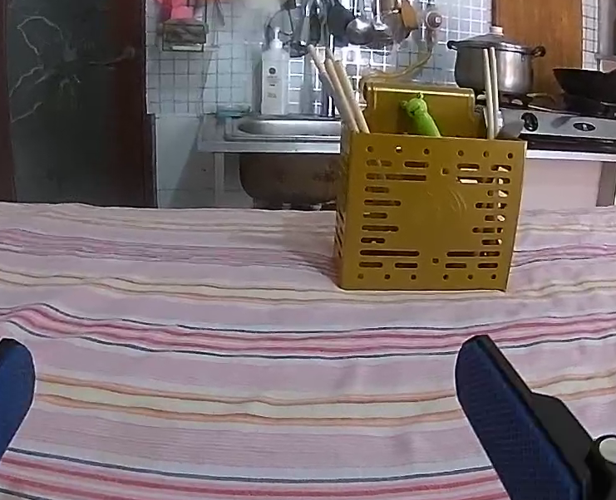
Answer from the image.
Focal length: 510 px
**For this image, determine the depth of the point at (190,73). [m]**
Approx. 1.555 m

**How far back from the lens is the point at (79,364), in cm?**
Approx. 28.2 cm

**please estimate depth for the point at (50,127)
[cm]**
Approx. 156.5 cm

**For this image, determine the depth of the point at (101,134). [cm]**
Approx. 159.8 cm

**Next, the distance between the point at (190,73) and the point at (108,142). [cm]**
Approx. 36.8 cm

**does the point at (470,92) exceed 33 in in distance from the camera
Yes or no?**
No

